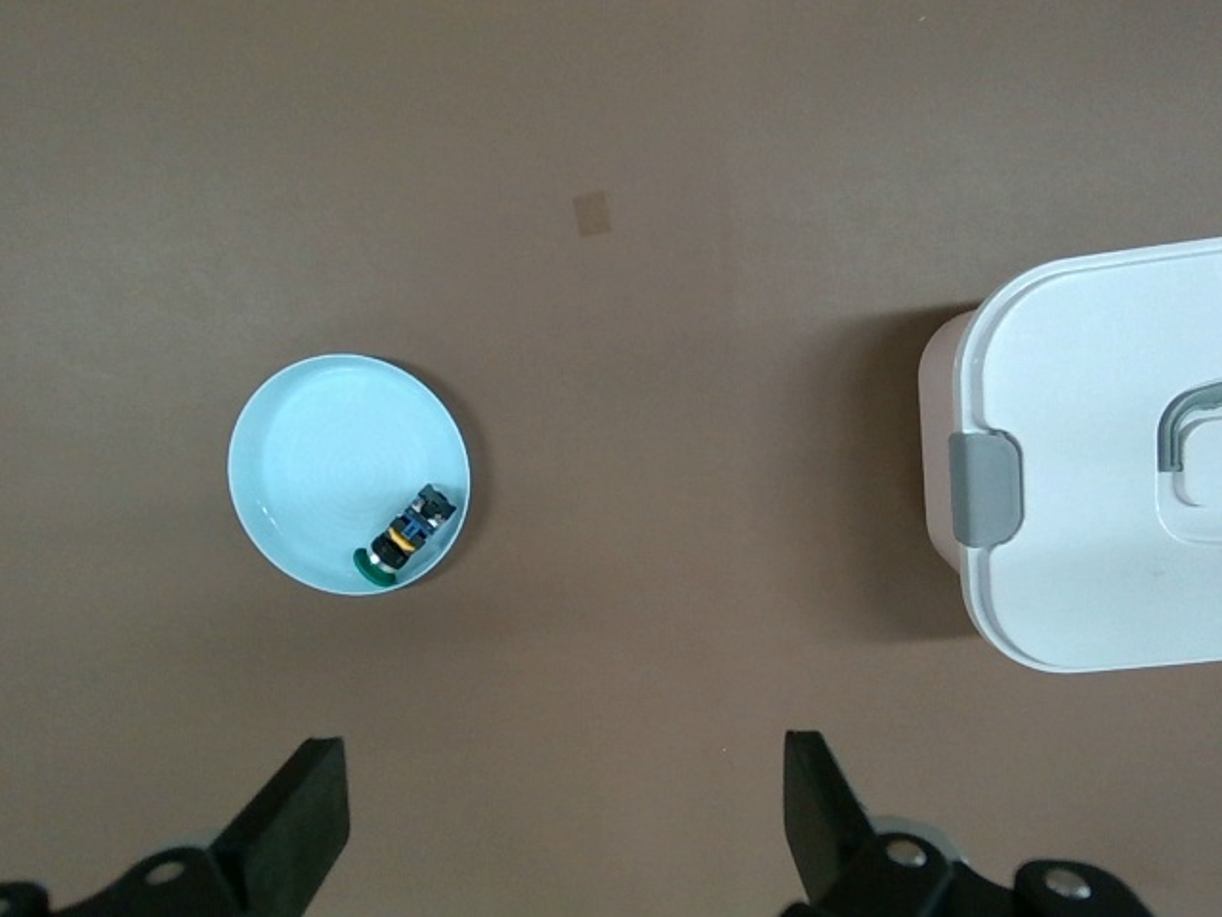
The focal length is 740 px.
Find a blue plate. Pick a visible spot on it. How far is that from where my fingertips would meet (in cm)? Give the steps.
Where the fingertips would meet: at (570, 746), depth ≈ 16.4 cm
Blue plate: at (337, 440), depth ≈ 56.8 cm
Ahead = object depth - fingertip depth = 56.8 - 16.4 = 40.4 cm
Right of the fingertips ≈ -20.5 cm
Down from the fingertips ≈ -8.3 cm
Total distance = √(ahead² + right² + down²) = √(40.4² + (-20.5)² + (-8.3)²) = 46.1 cm
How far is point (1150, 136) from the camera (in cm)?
51.6
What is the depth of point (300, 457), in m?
0.571
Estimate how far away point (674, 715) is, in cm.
59.8
